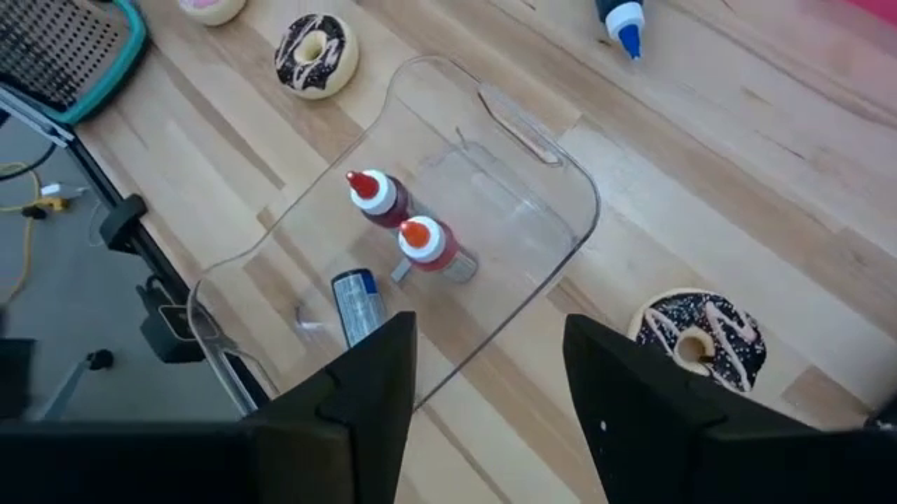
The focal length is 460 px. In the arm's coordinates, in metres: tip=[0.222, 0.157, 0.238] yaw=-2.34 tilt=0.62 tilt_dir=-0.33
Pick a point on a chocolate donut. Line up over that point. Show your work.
Chocolate donut: at (690, 321)
Spot straight below the gripper: (562, 341)
Error right in the image ~ 0.085 m
Error up in the image ~ 0.013 m
Image right, in the arm's axes = (cos(yaw), sin(yaw)) = (cos(-2.34), sin(-2.34)) = (-0.696, -0.718)
Image up, in the arm's axes = (-sin(yaw), cos(yaw)) = (0.718, -0.696)
Move = error right * image right + error up * image up = 0.085 * (-0.696, -0.718) + 0.013 * (0.718, -0.696) = (-0.050, -0.070) m
Goal = tip + move = (0.222, 0.157) + (-0.050, -0.070) = (0.172, 0.087) m
Length of the move = sqrt((-0.050)**2 + (-0.070)**2) = 0.086 m
Lined up before the move (within 0.02 m)? 0.086 >= 0.02, so no
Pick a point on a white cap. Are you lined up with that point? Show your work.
White cap: at (425, 254)
Spot straight below the gripper: (562, 341)
Error right in the image ~ -0.073 m
Error up in the image ~ 0.052 m
Image right, in the arm's axes = (cos(yaw), sin(yaw)) = (cos(-2.34), sin(-2.34)) = (-0.696, -0.718)
Image up, in the arm's axes = (-sin(yaw), cos(yaw)) = (0.718, -0.696)
Move = error right * image right + error up * image up = -0.073 * (-0.696, -0.718) + 0.052 * (0.718, -0.696) = (0.088, 0.016) m
Goal = tip + move = (0.222, 0.157) + (0.088, 0.016) = (0.310, 0.173) m
Length of the move = sqrt(0.088**2 + 0.016**2) = 0.089 m
Lined up (within 0.02 m)? 0.089 >= 0.02, so no
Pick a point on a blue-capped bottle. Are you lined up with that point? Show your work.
Blue-capped bottle: at (624, 32)
Spot straight below the gripper: (562, 341)
Error right in the image ~ 0.060 m
Error up in the image ~ 0.237 m
Image right, in the arm's axes = (cos(yaw), sin(yaw)) = (cos(-2.34), sin(-2.34)) = (-0.696, -0.718)
Image up, in the arm's axes = (-sin(yaw), cos(yaw)) = (0.718, -0.696)
Move = error right * image right + error up * image up = 0.060 * (-0.696, -0.718) + 0.237 * (0.718, -0.696) = (0.128, -0.208) m
Goal = tip + move = (0.222, 0.157) + (0.128, -0.208) = (0.350, -0.051) m
Length of the move = sqrt(0.128**2 + (-0.208)**2) = 0.244 m
Lined up (within 0.02 m)? 0.244 >= 0.02, so no
